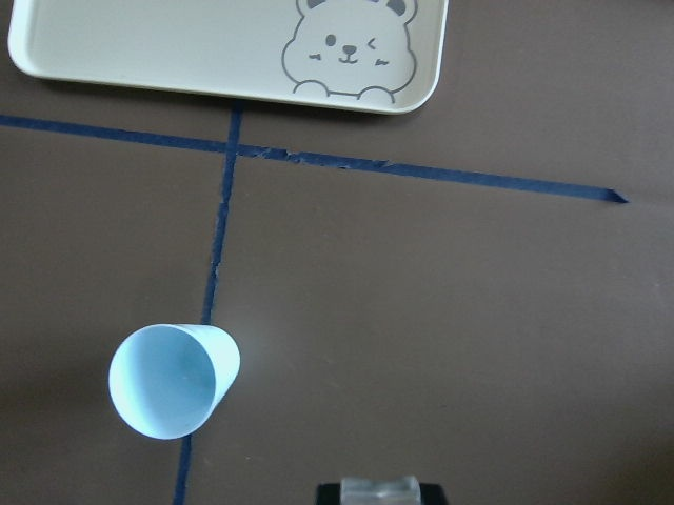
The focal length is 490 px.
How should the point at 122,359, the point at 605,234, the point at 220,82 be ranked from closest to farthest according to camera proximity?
1. the point at 122,359
2. the point at 605,234
3. the point at 220,82

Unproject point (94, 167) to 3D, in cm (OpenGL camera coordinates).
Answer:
(-21.5, 7.3, -42.8)

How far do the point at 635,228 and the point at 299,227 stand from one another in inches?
10.36

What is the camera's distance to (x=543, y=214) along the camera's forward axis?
0.38 m

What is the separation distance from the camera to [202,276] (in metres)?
0.41

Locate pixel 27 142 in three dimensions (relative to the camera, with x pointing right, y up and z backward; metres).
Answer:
(-0.279, 0.098, -0.436)

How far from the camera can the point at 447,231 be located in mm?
391

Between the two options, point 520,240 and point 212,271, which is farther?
point 212,271

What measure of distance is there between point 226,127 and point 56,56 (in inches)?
6.83

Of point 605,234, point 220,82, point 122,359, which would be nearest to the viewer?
point 122,359

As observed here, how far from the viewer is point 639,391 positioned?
370 millimetres

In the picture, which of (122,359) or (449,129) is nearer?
(122,359)

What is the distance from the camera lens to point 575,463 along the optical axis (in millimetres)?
373

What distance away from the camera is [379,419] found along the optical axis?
15.40 inches

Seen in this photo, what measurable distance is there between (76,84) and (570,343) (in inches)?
18.56

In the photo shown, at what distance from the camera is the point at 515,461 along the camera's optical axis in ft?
1.24

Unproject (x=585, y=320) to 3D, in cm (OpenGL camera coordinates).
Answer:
(19.1, -5.4, -37.7)

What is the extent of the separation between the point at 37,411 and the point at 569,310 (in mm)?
454

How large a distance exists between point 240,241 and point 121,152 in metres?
0.13

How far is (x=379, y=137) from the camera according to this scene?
0.40 m

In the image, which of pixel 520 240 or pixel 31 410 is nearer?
pixel 520 240

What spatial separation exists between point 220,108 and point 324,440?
0.29 meters

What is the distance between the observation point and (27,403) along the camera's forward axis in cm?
42.5
